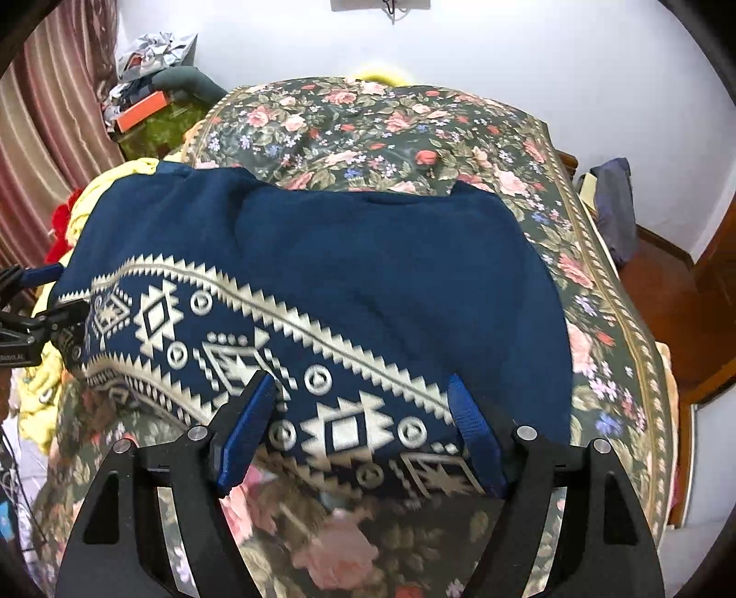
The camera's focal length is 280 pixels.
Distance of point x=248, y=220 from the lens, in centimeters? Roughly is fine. Point x=248, y=220 sits about 17 centimeters away.
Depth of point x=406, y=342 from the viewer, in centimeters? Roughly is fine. Looks like 13 centimeters.
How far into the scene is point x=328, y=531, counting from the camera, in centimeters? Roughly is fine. About 11 centimeters from the camera.
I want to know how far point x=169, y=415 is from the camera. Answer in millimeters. 108 millimeters, roughly.
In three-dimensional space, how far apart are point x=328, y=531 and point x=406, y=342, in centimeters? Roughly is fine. About 11 centimeters, straight-line.
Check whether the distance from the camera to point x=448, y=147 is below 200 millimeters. no
